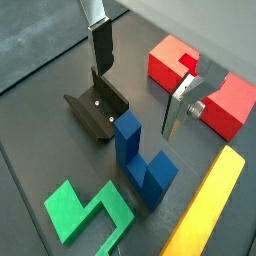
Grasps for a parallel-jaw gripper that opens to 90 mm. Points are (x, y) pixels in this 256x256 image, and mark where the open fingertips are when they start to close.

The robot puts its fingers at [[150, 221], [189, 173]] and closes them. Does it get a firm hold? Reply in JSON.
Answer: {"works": false, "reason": "off_balance"}

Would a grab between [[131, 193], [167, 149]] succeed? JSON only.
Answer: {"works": true}

